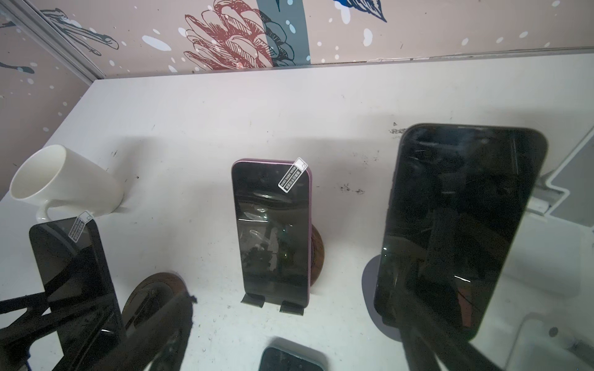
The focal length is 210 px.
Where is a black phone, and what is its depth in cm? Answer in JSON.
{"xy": [273, 210], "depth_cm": 18.4}
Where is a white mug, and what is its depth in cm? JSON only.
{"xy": [56, 179], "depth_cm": 27.3}
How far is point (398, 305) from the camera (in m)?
0.092
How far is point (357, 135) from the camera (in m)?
0.326
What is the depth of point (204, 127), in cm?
40.4
